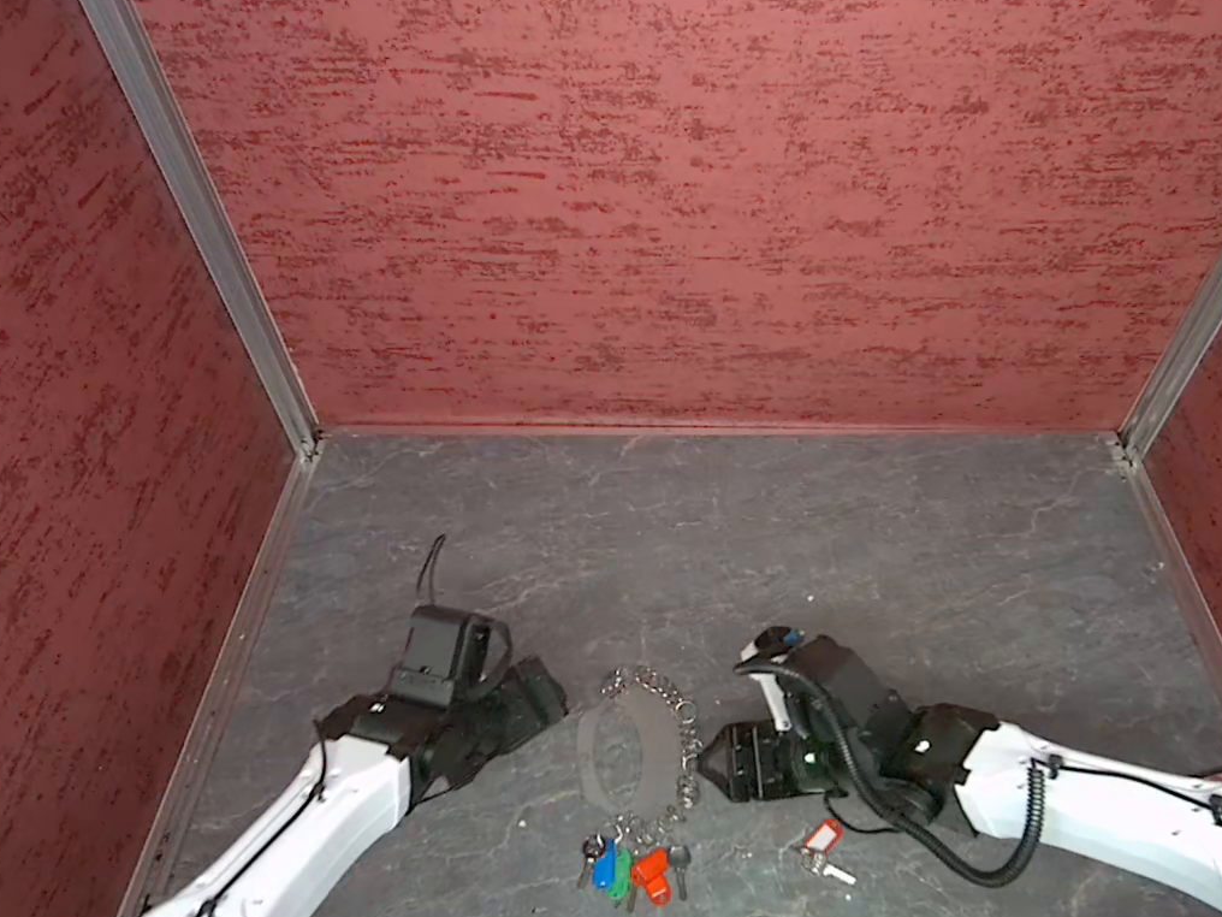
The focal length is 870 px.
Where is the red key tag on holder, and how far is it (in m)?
(651, 871), 0.854 m
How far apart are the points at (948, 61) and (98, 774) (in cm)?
108.6
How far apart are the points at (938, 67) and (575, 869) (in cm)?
87.7
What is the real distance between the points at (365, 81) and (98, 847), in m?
0.802
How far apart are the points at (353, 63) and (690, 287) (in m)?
0.433
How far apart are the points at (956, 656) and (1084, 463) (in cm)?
38.9
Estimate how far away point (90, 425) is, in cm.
82.3
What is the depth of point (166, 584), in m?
0.946
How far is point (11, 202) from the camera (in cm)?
72.8
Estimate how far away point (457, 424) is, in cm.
127.3
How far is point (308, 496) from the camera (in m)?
1.170
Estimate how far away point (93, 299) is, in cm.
83.5
